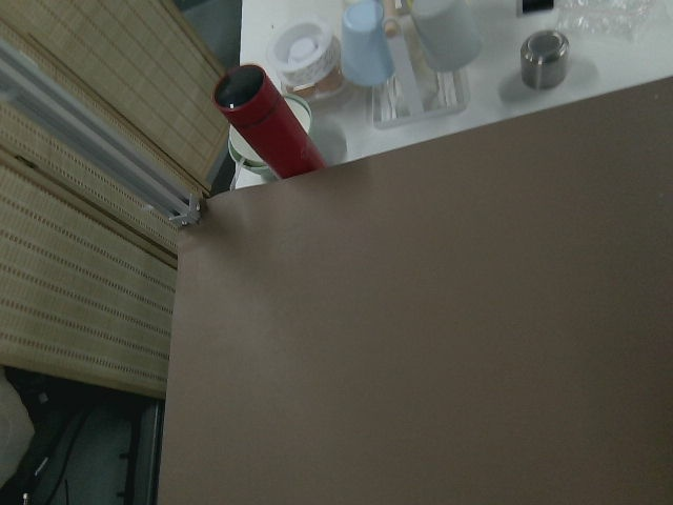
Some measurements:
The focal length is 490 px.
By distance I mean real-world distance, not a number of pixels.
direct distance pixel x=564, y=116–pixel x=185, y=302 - 15.9 in.
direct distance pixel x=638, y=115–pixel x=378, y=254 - 10.2 in.
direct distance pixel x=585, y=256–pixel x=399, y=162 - 7.4 in.
